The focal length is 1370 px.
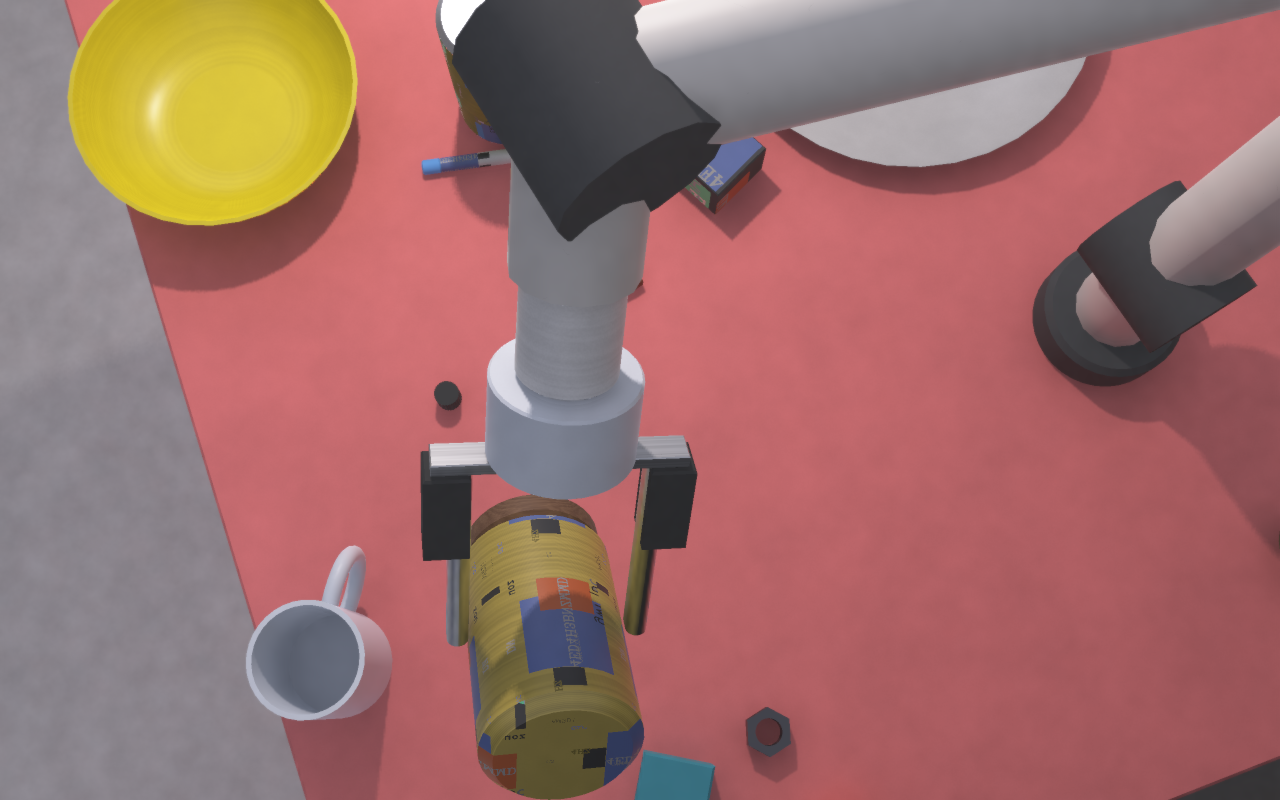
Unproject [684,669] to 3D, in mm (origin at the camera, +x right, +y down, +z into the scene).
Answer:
(28, 167, 847)

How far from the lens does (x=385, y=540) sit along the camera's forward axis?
0.863 metres

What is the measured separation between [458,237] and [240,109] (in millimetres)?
174

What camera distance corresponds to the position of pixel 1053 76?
913 millimetres

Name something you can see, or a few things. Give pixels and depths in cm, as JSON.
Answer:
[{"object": "cap", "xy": [447, 395], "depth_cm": 86.8}, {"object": "mug", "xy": [321, 651], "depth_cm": 84.4}]

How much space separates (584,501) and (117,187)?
357 millimetres

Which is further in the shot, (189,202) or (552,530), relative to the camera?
(189,202)

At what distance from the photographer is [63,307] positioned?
182.0 centimetres

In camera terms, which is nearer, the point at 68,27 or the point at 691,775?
the point at 691,775

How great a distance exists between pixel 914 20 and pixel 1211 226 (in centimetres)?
33.5

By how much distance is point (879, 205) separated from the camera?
913 millimetres

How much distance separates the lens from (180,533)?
1.756 meters

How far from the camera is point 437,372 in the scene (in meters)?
0.887

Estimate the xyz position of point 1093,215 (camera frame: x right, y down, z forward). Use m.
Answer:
(0.303, -0.123, 0.912)

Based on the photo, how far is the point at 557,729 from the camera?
58.4 centimetres

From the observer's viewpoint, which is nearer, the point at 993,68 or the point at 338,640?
the point at 993,68

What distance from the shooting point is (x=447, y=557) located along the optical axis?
1.933 feet

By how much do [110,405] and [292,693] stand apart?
43.02 inches
